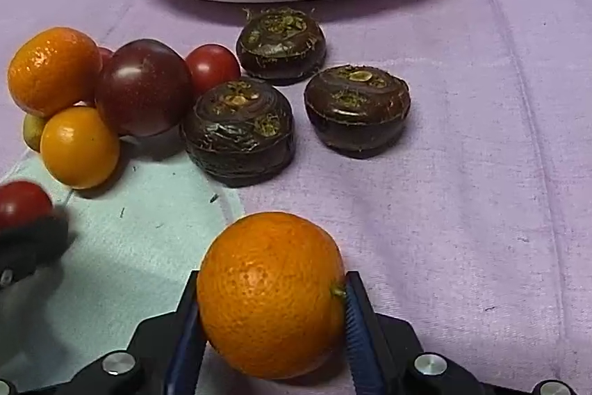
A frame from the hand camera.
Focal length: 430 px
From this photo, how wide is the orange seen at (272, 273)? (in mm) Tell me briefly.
Best guess: 36 mm.
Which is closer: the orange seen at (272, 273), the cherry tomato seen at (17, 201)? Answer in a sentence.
That's the orange.
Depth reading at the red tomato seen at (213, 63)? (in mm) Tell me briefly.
Close to 180 mm.
